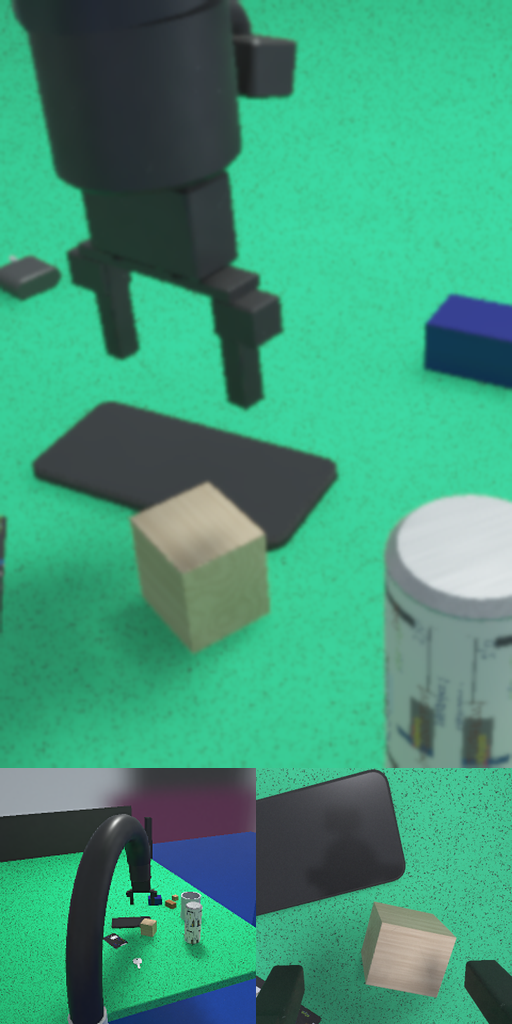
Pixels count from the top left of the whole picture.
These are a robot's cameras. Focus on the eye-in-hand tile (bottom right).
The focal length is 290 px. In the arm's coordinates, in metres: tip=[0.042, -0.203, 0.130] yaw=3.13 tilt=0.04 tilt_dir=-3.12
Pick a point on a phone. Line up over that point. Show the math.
Phone: pixel (286, 849)
Where the gripper would land: (364, 904)
Error right in the image ≈ -0.051 m
Error up in the image ≈ 0.041 m
Image right, in the arm's axes = (cos(yaw), sin(yaw)) = (cos(3.13), sin(3.13)) = (-1.000, 0.012)
Image up, in the arm's axes = (-sin(yaw), cos(yaw)) = (-0.012, -1.000)
Move = error right × image right + error up × image up = -0.051 × (-1.000, 0.012) + 0.041 × (-0.012, -1.000) = (0.051, -0.042) m
New position = tip + move = (0.042, -0.203) + (0.051, -0.042) = (0.093, -0.245) m
Distance to move = √(0.051² + (-0.042)²) = 0.066 m
Lined up before the move (within 0.02 m)? 0.066 ≥ 0.02, so no
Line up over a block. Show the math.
Block: pixel (406, 950)
Where the gripper would land: (364, 904)
Error right in the image ≈ 0.021 m
Error up in the image ≈ -0.016 m
Image right, in the arm's axes = (cos(yaw), sin(yaw)) = (cos(3.13), sin(3.13)) = (-1.000, 0.012)
Image up, in the arm's axes = (-sin(yaw), cos(yaw)) = (-0.012, -1.000)
Move = error right × image right + error up × image up = 0.021 × (-1.000, 0.012) + (-0.016) × (-0.012, -1.000) = (-0.021, 0.016) m
New position = tip + move = (0.042, -0.203) + (-0.021, 0.016) = (0.021, -0.187) m
Distance to move = √((-0.021)² + 0.016²) = 0.026 m
Lined up before the move (within 0.02 m)? 0.026 ≥ 0.02, so no
